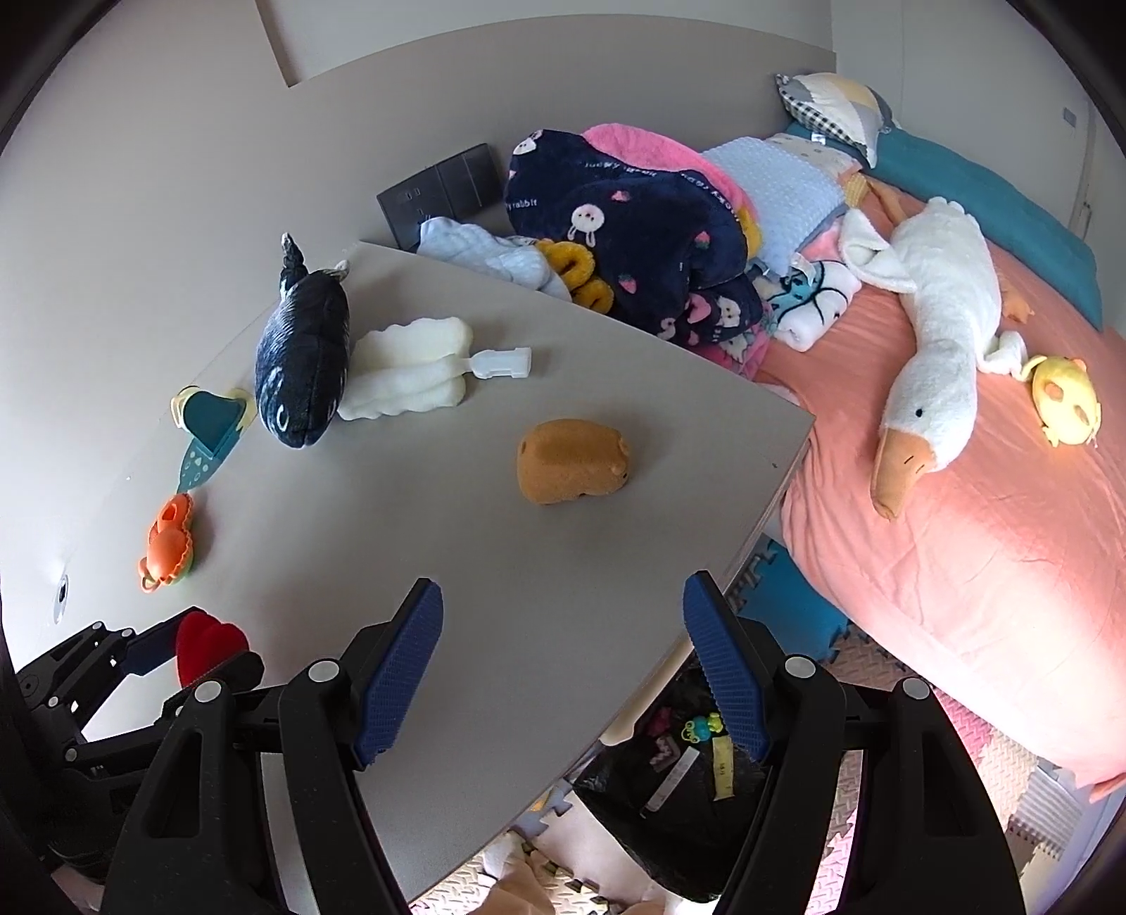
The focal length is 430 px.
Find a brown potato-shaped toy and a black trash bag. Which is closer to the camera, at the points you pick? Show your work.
Brown potato-shaped toy: pixel (568, 459), depth ≈ 16.2 cm
Black trash bag: pixel (694, 827), depth ≈ 57.4 cm
Comparison: 16.2 < 57.4
Answer: brown potato-shaped toy
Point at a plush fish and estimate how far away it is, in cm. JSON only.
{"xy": [302, 348], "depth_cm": 18.4}
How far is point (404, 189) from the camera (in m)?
0.409
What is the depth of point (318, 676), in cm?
7.1
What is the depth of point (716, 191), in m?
0.362
